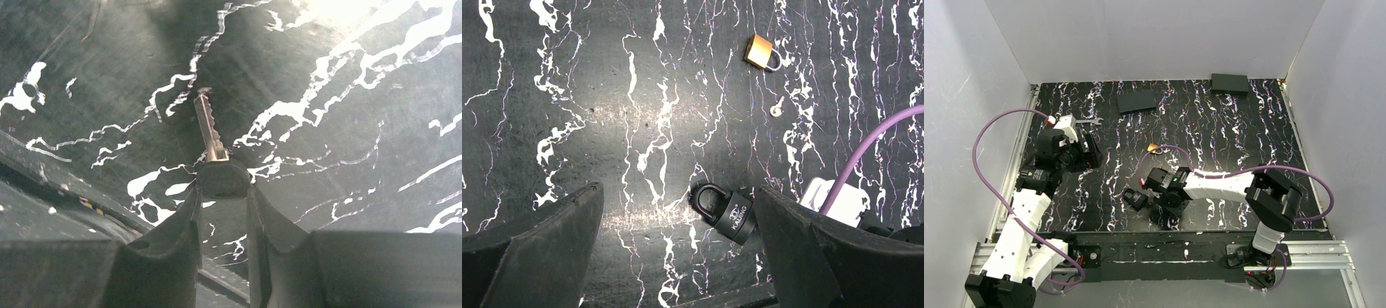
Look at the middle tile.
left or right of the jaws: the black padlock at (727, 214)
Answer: Right.
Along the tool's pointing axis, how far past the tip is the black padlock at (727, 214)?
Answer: Approximately 8.2 cm.
